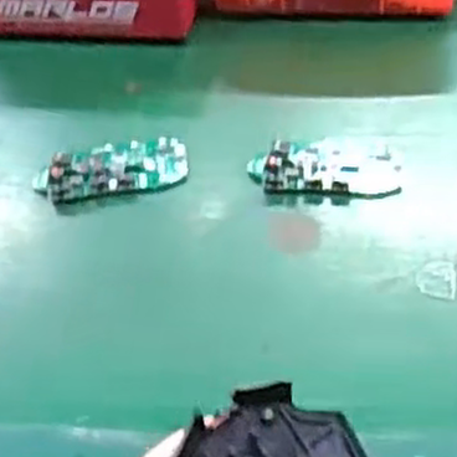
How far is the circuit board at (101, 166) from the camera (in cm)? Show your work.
Edges: (33, 182), (188, 160)
Real size ≈ 10.4 cm
Size in pixels = sqrt((188 - 33)^2 + (182 - 160)^2) = 157 px
Focal length ≈ 920 px
Distance from the camera = focal length * real size / size in pixels = 920 * 10.4 / 157 = 60.9 cm
